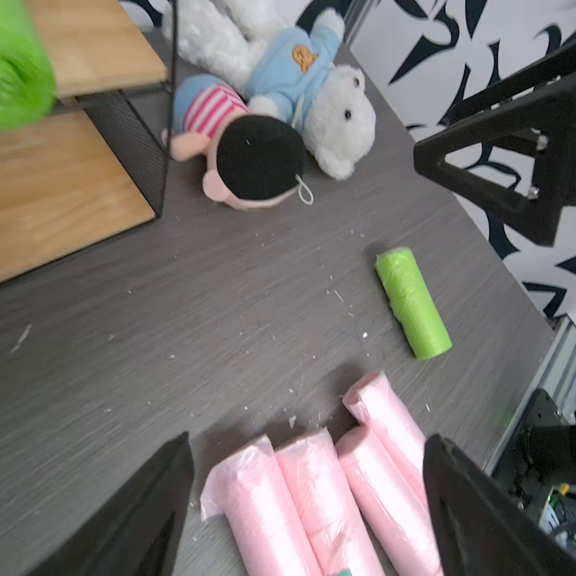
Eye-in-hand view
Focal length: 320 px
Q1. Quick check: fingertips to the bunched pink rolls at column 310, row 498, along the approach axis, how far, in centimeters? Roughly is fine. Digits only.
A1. 10

